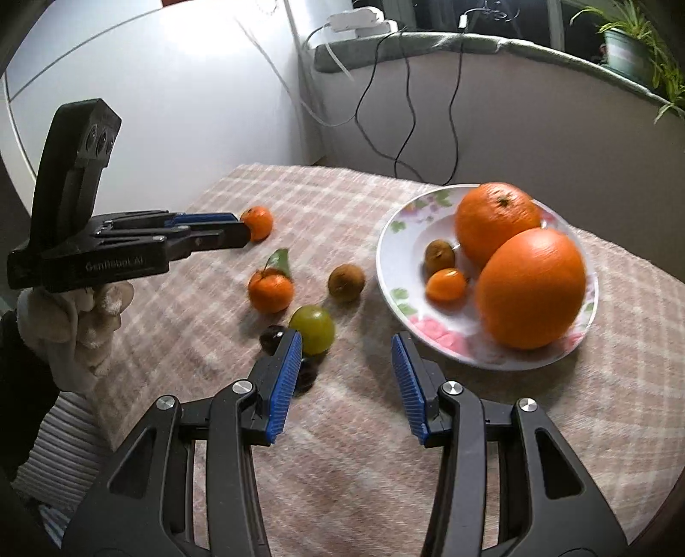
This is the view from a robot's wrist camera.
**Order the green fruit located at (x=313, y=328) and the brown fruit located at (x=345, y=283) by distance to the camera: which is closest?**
The green fruit is nearer.

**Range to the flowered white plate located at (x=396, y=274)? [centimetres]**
18.3 centimetres or so.

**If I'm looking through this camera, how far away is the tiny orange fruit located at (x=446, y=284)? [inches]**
Roughly 6.7 inches.

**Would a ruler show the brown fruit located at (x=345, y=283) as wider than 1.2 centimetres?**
Yes.

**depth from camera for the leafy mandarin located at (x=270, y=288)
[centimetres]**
19.6 centimetres from the camera.

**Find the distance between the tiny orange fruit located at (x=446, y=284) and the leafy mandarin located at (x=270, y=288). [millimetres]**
128 millimetres or so.

